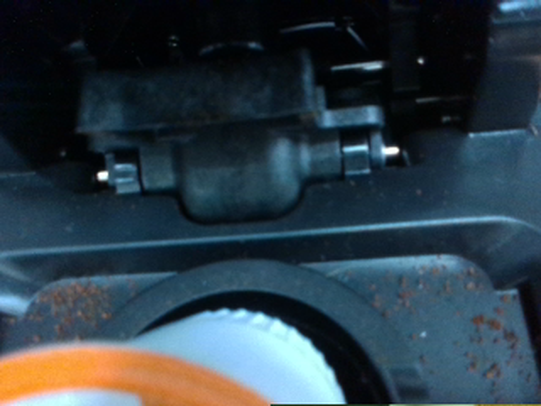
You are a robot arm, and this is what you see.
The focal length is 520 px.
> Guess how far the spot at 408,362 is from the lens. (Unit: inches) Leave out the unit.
3.0
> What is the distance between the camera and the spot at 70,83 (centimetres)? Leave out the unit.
11.1
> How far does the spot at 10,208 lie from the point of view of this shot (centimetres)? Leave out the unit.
10.1
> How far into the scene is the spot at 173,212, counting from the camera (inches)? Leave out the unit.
3.8
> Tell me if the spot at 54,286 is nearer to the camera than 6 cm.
No
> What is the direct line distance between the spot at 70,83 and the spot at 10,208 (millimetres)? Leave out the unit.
29
